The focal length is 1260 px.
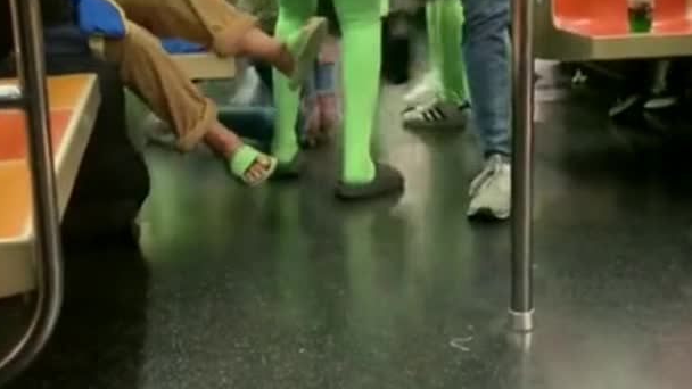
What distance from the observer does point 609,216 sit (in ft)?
8.14

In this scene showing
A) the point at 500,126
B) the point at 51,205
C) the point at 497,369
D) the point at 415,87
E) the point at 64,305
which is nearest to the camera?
the point at 51,205

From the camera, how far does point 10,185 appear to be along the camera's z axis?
1.27 meters

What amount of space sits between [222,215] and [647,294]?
0.96 m

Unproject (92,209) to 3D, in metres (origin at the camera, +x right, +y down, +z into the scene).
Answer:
(-0.47, 0.03, 2.35)

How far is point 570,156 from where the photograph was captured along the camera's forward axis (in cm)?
305

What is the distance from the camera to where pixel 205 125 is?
2396 millimetres

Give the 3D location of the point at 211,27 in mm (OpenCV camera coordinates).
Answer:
(-271, -335, 2529)

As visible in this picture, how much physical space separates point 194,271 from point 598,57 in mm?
959

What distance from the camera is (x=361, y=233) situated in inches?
96.0

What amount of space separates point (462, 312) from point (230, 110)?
157 cm

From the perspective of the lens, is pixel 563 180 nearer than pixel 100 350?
No

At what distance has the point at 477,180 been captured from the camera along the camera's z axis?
2.59 metres

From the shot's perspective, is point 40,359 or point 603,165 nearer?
point 40,359

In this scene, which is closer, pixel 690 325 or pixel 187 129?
pixel 690 325

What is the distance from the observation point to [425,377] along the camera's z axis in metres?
1.71

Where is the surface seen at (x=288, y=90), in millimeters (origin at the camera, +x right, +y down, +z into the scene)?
(-134, -242, 2926)

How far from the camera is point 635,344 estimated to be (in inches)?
71.1

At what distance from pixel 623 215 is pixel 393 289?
633mm

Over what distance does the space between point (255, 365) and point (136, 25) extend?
2.83 feet

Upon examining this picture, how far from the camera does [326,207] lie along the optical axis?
8.74ft

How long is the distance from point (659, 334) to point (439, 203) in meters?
0.87

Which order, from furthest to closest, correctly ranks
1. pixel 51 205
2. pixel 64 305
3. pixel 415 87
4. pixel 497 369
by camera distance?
pixel 415 87 → pixel 64 305 → pixel 497 369 → pixel 51 205
